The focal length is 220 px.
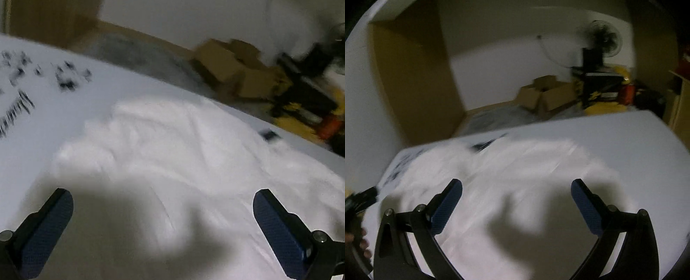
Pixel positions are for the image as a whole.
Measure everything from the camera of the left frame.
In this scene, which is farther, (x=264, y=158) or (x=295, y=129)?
(x=295, y=129)

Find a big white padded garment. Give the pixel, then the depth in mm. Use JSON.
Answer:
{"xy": [188, 173], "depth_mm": 262}

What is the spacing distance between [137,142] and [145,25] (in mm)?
1436

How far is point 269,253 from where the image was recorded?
0.224m

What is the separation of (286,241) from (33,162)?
0.790ft

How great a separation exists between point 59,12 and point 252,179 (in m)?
0.929

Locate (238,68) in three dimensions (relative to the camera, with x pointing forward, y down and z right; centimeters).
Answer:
(106.4, -38.2, 35.8)

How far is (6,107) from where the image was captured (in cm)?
23.2

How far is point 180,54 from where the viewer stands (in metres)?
1.417

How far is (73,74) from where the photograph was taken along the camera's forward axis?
339 mm

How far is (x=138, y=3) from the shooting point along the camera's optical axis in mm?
1291

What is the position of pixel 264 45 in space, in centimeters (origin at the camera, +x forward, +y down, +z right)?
(146.1, -73.8, 73.7)

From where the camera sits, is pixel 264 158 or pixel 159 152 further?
pixel 264 158

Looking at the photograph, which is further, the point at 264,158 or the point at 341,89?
the point at 341,89

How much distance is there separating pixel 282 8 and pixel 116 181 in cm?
169.8

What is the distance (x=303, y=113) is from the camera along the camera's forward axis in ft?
4.548

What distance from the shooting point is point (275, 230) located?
0.081m

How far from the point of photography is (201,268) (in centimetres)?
18.7
